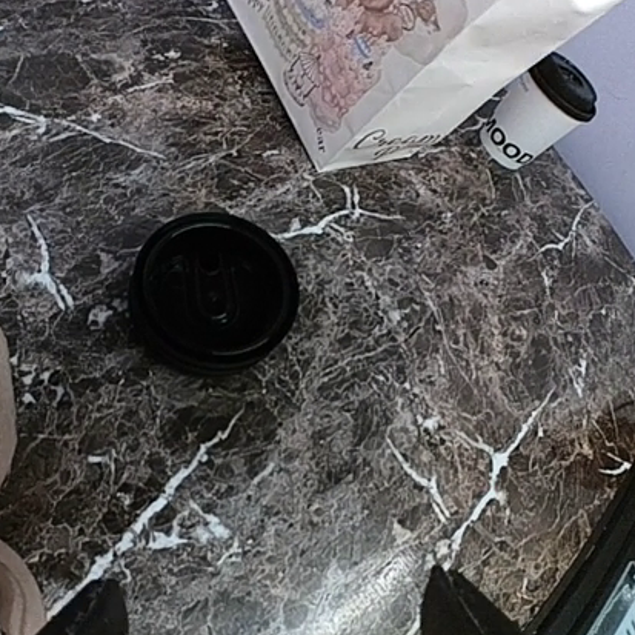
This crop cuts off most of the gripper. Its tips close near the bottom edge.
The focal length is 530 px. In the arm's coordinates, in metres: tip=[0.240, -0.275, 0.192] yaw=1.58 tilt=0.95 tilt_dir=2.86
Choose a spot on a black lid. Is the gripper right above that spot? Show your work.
Black lid: pixel (212, 285)
Where the gripper would land: (146, 585)
Gap right in the image ≈ 0.023 m
Gap up in the image ≈ 0.160 m
Image right, in the arm's axes = (cos(yaw), sin(yaw)) = (cos(1.58), sin(1.58)) = (-0.009, 1.000)
Image up, in the arm's axes = (-sin(yaw), cos(yaw)) = (-1.000, -0.009)
Move = gap right * image right + gap up * image up = 0.023 * (-0.009, 1.000) + 0.160 * (-1.000, -0.009) = (-0.160, 0.022) m
Goal = tip + move = (0.240, -0.275) + (-0.160, 0.022) = (0.080, -0.253) m
Length of the move = sqrt((-0.160)^2 + 0.022^2) = 0.162 m
Lined up (within 0.02 m)? 0.162 >= 0.02, so no
